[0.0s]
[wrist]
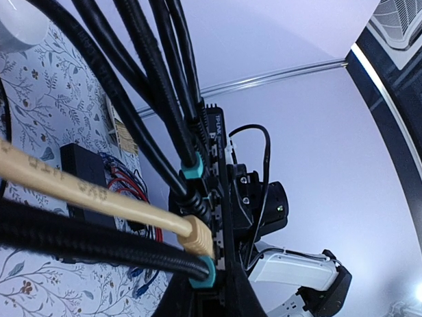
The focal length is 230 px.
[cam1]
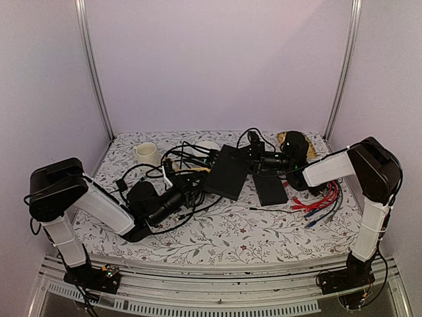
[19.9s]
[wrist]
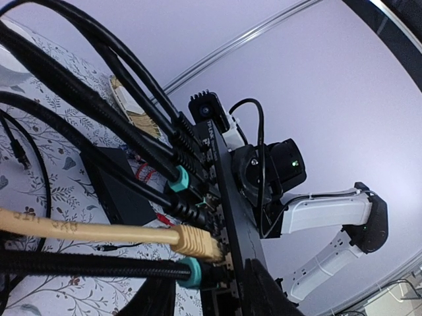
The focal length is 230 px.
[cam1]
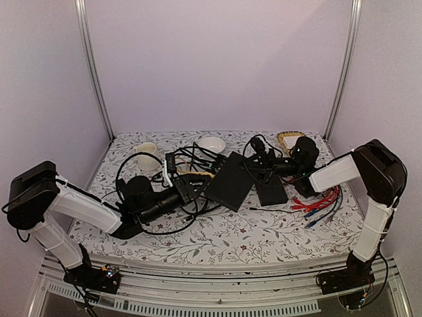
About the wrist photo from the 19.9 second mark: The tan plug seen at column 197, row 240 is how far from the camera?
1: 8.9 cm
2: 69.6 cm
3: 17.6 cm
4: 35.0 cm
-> 1
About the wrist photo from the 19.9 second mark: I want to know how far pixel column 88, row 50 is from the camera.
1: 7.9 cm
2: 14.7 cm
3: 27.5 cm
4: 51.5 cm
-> 4
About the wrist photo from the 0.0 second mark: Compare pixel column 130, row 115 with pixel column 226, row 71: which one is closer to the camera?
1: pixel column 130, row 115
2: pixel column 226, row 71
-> 1
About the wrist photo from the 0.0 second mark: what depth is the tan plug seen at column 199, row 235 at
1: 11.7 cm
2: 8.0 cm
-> 2
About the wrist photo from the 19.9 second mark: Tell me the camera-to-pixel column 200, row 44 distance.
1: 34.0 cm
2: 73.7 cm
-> 2
